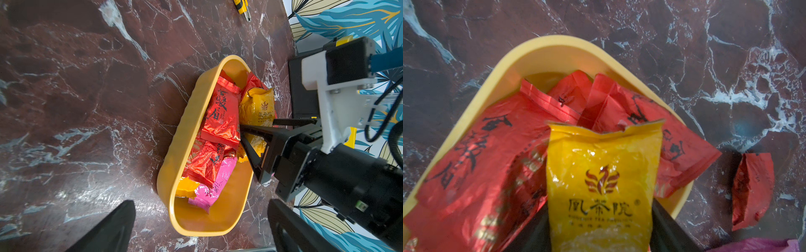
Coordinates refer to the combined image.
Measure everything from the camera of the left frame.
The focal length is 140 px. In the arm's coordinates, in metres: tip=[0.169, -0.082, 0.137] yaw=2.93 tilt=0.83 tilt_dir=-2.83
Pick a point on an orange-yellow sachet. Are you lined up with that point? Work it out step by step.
Orange-yellow sachet: pixel (257, 109)
Spot straight below the gripper: (134, 159)
Gap right in the picture ~ 0.137 m
Gap up in the picture ~ 0.062 m
Picture right, in the arm's axes = (cos(yaw), sin(yaw)) = (cos(2.93), sin(2.93)) = (-0.978, 0.210)
Picture up, in the arm's axes = (-sin(yaw), cos(yaw)) = (-0.210, -0.978)
Move = gap right * picture right + gap up * picture up = 0.137 * (-0.978, 0.210) + 0.062 * (-0.210, -0.978) = (-0.147, -0.032) m
Goal = tip + move = (0.169, -0.082) + (-0.147, -0.032) = (0.022, -0.114) m
Distance to move = sqrt((-0.147)**2 + (-0.032)**2) = 0.150 m
Lined up (within 0.02 m)? 0.150 >= 0.02, so no
